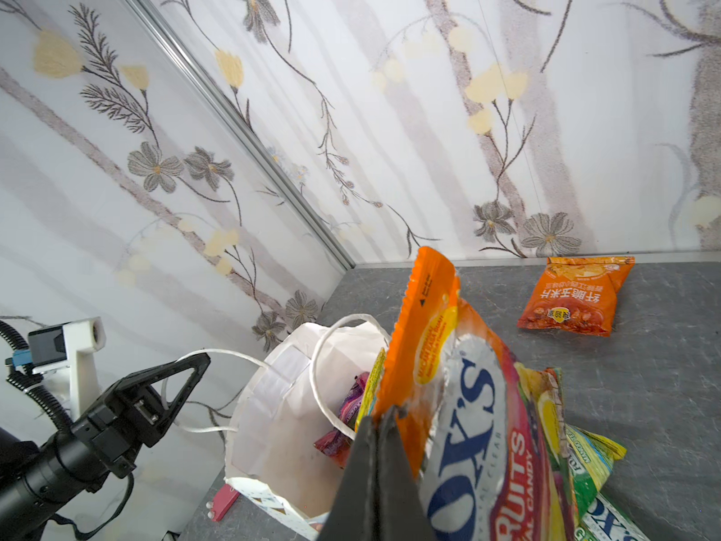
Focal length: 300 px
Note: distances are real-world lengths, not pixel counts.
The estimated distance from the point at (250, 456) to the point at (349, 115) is 0.56 m.
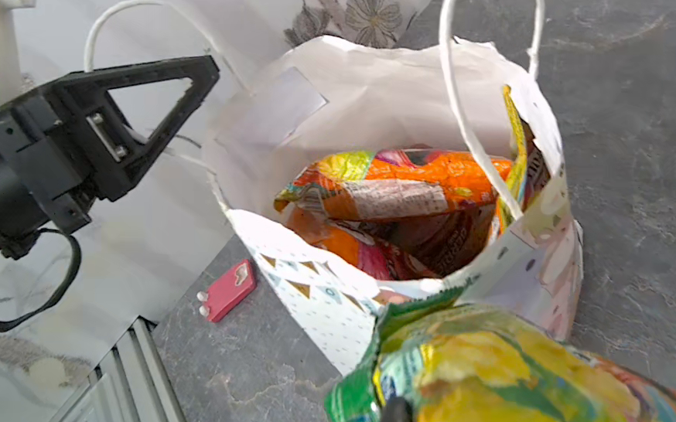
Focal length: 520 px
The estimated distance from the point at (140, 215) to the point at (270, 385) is 0.29 m.
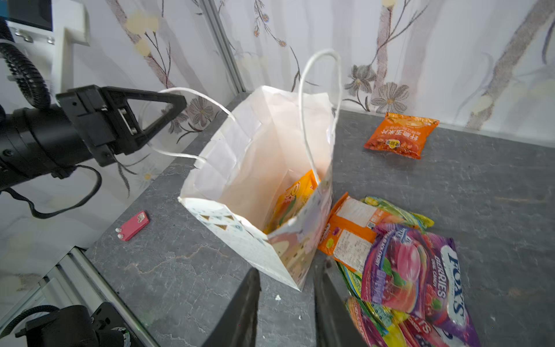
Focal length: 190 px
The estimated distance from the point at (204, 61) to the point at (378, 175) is 0.68 m.
